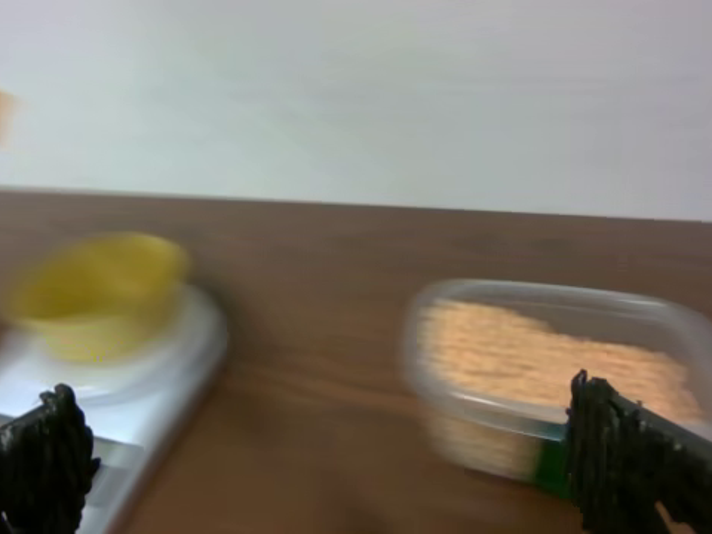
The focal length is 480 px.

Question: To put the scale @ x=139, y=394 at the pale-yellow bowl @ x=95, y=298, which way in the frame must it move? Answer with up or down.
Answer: up

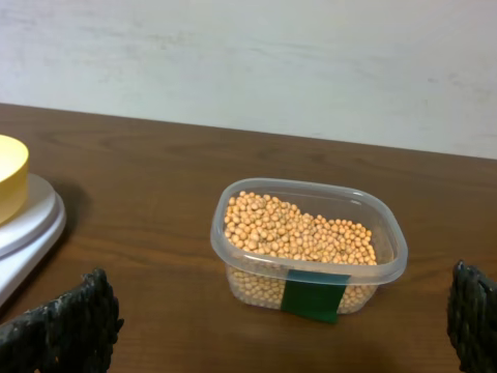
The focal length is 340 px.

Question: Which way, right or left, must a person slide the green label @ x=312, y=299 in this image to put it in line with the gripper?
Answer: left

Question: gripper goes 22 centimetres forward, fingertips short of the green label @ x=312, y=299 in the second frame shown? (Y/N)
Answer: N

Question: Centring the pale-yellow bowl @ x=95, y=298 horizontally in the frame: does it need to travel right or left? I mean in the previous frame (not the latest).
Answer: right

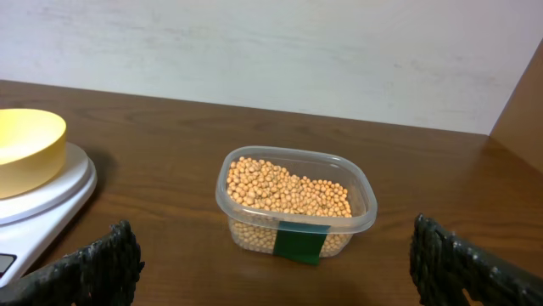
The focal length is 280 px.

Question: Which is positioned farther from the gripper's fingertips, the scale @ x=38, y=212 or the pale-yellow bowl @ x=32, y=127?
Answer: pale-yellow bowl

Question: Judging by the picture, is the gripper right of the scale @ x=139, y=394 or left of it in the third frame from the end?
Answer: right

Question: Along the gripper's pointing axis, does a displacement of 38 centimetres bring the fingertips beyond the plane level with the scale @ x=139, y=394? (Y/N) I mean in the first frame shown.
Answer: Y

